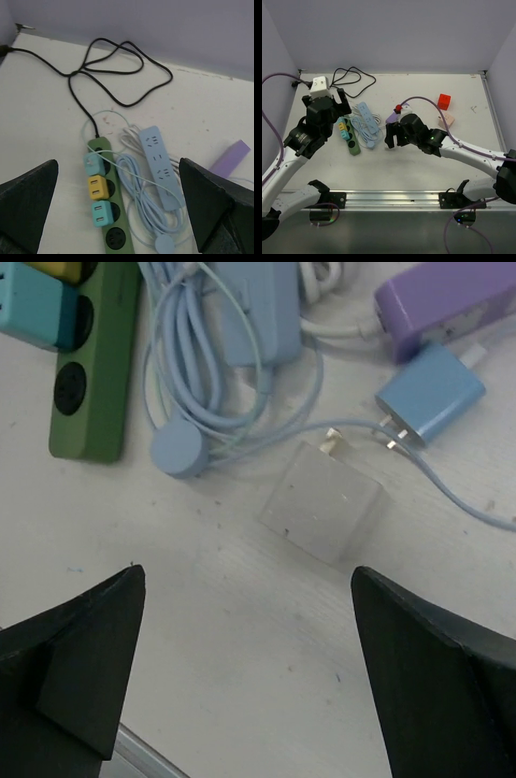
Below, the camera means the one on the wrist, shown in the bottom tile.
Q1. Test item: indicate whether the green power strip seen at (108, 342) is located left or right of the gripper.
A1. Should be left.

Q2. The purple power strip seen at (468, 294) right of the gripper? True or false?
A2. true

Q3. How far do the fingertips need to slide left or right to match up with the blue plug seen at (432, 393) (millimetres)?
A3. 99 millimetres right to line up with the blue plug seen at (432, 393).

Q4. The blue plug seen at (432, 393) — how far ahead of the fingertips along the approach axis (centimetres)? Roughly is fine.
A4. Close to 12 centimetres.

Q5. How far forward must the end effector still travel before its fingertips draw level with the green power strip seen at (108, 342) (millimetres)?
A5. Approx. 196 millimetres.

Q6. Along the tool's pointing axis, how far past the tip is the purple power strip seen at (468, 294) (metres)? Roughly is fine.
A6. Looks like 0.13 metres.

